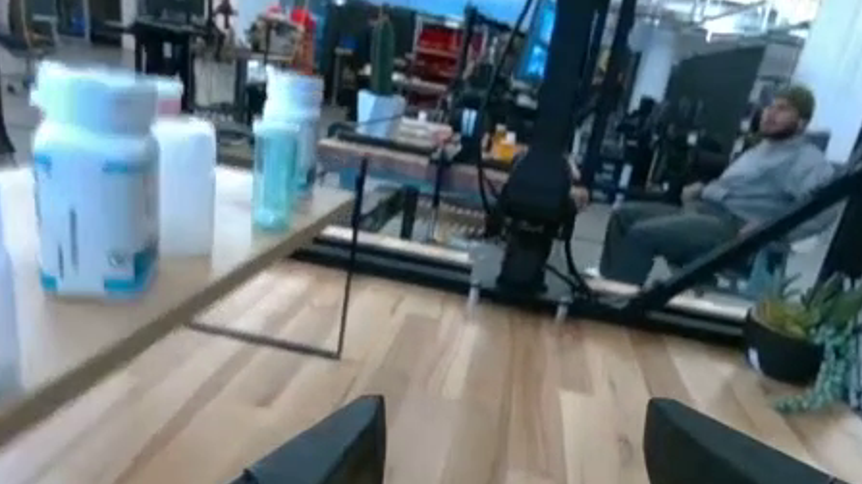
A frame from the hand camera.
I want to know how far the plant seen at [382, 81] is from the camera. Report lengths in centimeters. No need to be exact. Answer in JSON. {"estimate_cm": 197}
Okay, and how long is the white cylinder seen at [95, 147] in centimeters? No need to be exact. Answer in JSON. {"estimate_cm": 8}
